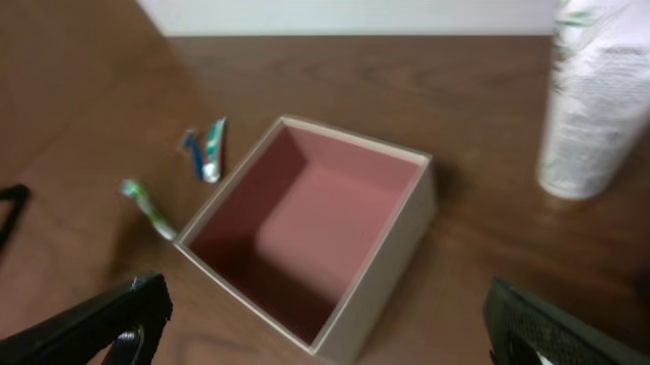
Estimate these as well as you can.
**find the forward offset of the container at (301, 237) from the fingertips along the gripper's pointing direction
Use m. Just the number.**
0.263

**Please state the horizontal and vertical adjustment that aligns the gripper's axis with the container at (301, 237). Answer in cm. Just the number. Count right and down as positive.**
-2.7, 15.8

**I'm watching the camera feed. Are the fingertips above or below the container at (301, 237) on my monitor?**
below

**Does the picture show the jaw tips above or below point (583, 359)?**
above

